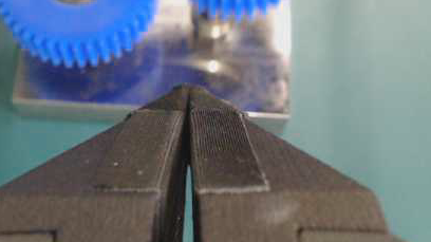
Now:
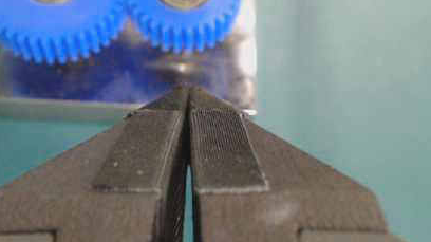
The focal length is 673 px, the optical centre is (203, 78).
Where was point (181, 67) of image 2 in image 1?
[211, 69]
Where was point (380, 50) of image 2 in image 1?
[423, 50]
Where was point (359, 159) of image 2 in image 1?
[399, 169]
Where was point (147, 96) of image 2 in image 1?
hidden
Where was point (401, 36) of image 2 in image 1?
out of view
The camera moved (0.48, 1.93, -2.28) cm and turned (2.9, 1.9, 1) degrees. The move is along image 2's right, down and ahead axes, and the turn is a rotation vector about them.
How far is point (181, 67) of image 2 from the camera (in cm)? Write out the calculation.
Match in image 1: (211, 69)
Lens distortion: small
Corrected for the turn = (211, 69) rotated by (-2.9, -1.9, -1) degrees = (189, 103)
Disparity in y = 103 - 67 = 36 px
Pixels from centre = 103 - 78 = 25 px
Depth = (focal length · move down - pixels from centre · move ahead) / disparity = (673 · 1.93 - 25 · (-2.28)) / 36 = (1298.89 - (-57)) / 36 = 1355.89 / 36 = 37.7 cm
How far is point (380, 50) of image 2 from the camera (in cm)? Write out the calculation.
Match in image 1: (423, 50)
Lens distortion: small
Corrected for the turn = (423, 50) rotated by (-2.9, -1.9, -1) degrees = (398, 81)
Disparity in y = 81 - 50 = 31 px
Pixels from centre = 81 - 78 = 3 px
Depth = (focal length · move down - pixels from centre · move ahead) / disparity = (673 · 1.93 - 3 · (-2.28)) / 31 = (1298.89 - (-6.84)) / 31 = 1305.73 / 31 = 42.1 cm
